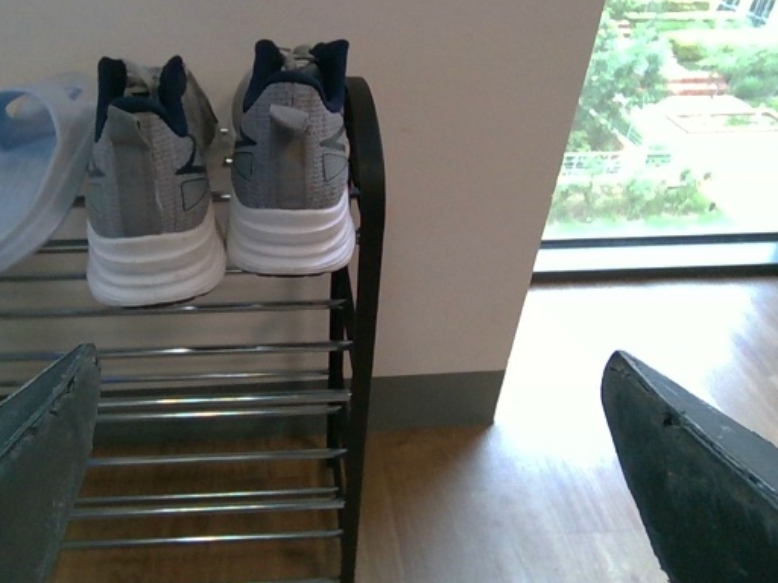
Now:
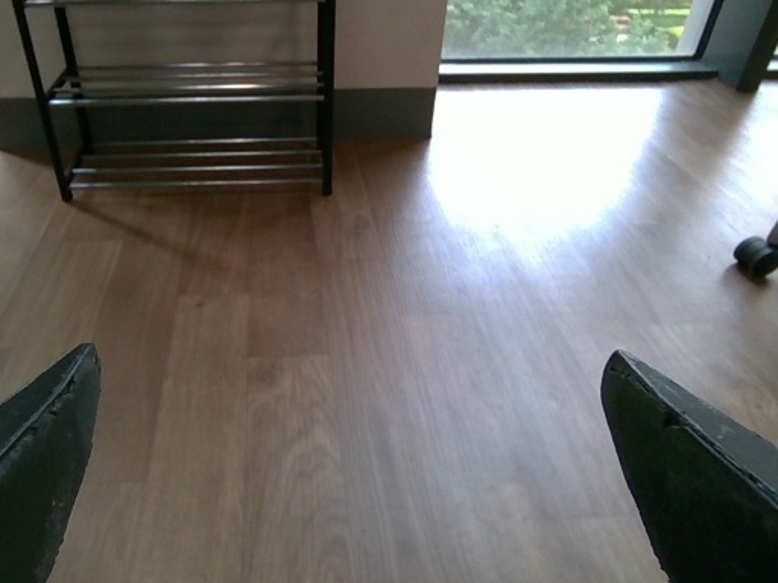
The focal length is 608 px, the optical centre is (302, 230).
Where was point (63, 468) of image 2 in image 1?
on the gripper
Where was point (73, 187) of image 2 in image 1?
hidden
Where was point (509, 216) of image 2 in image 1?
hidden
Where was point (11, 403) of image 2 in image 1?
on the gripper
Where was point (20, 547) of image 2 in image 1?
on the gripper
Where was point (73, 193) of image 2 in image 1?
hidden
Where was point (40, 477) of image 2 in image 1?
on the gripper
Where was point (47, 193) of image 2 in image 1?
hidden
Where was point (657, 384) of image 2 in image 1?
on the gripper
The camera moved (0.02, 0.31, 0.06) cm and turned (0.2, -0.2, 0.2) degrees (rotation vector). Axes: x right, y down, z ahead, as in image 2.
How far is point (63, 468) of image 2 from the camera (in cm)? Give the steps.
Same point in image 1: it moves with the camera, so can't triangulate
Depth by eye ~ 8.5 cm
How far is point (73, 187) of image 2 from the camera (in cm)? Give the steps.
Same point in image 1: hidden, so can't triangulate
Depth by eye ~ 116.6 cm
